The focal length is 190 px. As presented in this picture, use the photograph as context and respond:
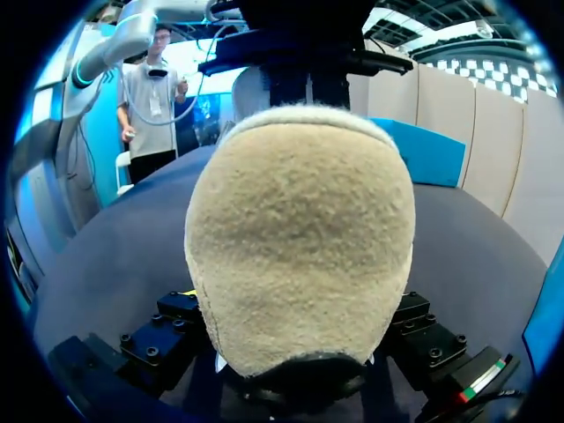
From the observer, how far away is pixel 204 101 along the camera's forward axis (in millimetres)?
1660

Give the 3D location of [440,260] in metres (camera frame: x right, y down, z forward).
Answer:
(0.166, 0.049, 0.159)

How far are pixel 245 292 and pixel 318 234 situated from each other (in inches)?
0.96

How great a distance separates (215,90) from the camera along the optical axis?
4.592ft

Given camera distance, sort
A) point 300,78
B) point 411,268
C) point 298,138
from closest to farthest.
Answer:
point 298,138
point 300,78
point 411,268

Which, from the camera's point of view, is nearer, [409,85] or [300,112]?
[300,112]

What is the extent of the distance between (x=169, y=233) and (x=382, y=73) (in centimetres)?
211.5

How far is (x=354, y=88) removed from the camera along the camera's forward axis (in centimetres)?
141.8

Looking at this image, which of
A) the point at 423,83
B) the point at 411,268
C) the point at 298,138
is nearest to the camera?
the point at 298,138

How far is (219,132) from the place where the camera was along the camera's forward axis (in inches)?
76.34

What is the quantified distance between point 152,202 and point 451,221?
0.535 meters

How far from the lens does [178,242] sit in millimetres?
180

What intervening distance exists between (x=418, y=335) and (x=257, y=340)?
5.9 centimetres

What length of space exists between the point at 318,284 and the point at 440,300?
15.4 cm

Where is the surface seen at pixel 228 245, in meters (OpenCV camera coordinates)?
(-0.017, 0.007, 0.046)

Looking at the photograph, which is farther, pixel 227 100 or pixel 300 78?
pixel 227 100

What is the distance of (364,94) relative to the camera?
4.667 ft

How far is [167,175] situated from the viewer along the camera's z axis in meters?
0.410

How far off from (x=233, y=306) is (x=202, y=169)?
1.578 ft

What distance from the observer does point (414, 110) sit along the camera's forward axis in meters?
1.589

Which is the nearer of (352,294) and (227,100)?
(352,294)

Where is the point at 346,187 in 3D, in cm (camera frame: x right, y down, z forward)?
(1.2, -0.7, 4.2)

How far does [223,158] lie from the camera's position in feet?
0.146
